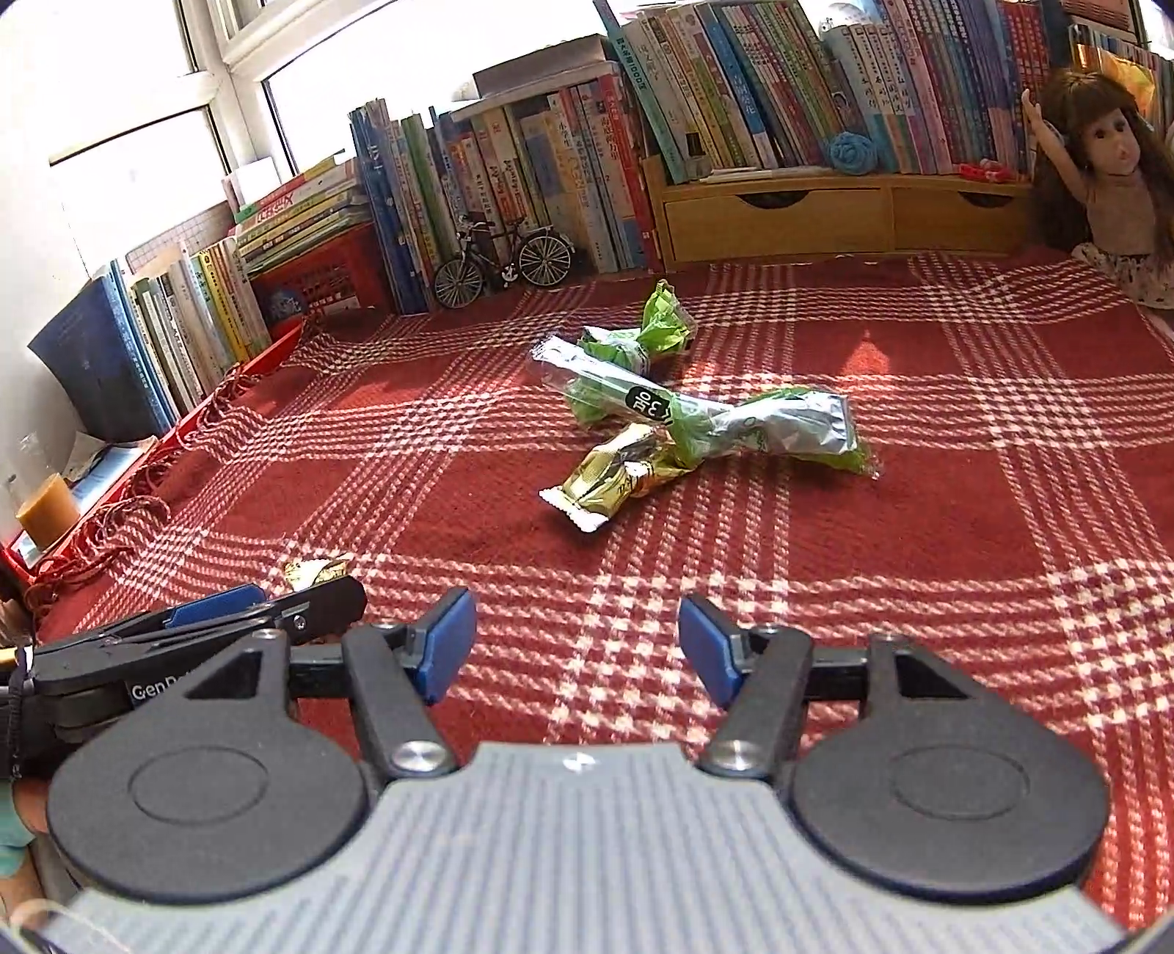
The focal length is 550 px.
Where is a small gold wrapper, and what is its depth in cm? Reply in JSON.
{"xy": [637, 459], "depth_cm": 27.7}
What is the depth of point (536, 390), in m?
0.392
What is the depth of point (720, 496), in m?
0.261
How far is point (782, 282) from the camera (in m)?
0.460
